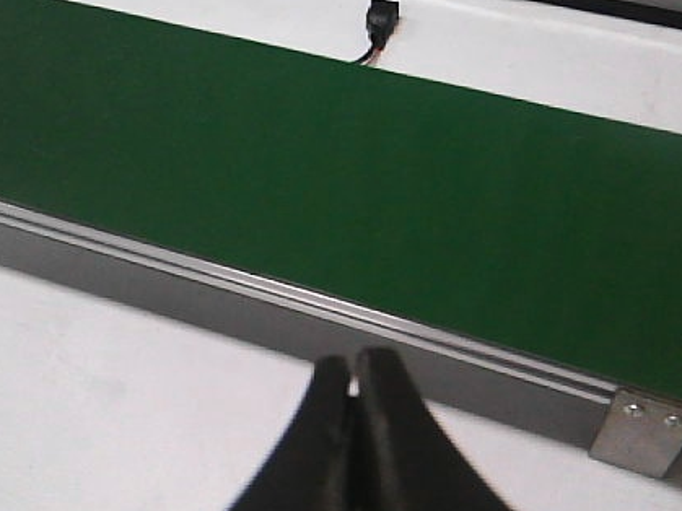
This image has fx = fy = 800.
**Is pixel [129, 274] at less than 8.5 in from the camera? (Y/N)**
N

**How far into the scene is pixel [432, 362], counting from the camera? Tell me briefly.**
About 14.5 in from the camera.

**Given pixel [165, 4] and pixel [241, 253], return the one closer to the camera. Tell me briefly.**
Closer: pixel [241, 253]

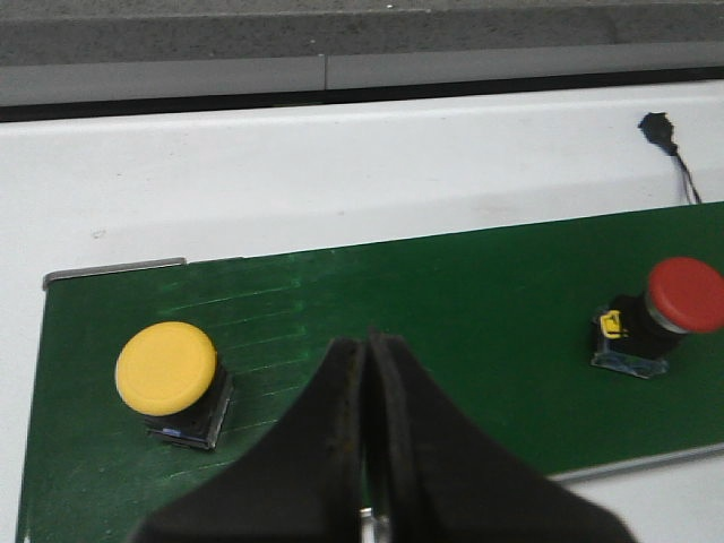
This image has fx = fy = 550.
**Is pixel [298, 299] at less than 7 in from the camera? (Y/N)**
N

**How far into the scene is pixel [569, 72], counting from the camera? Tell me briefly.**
About 20.0 in from the camera.

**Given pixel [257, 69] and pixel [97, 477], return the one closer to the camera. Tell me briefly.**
Closer: pixel [97, 477]

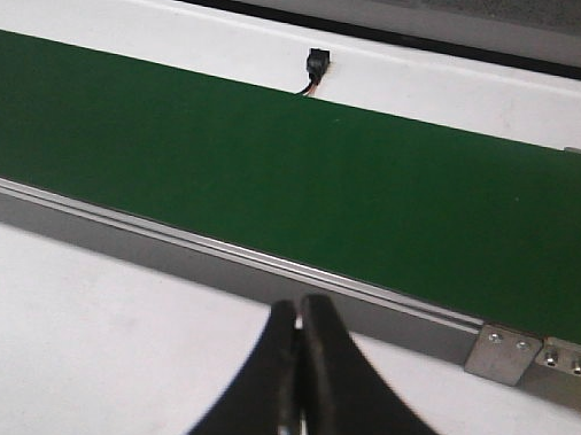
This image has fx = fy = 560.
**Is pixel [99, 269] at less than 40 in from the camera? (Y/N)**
Y

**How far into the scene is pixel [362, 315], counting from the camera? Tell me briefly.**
About 14.8 in from the camera.

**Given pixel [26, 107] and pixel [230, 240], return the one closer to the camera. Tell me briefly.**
Closer: pixel [230, 240]

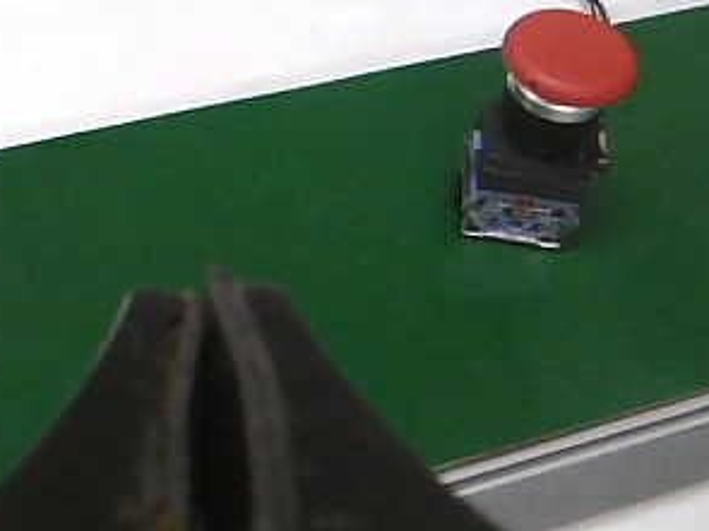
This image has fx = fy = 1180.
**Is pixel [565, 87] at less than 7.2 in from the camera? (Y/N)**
N

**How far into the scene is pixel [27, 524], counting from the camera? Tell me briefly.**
About 2.9 in from the camera.

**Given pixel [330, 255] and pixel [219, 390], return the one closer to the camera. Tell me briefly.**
Closer: pixel [219, 390]

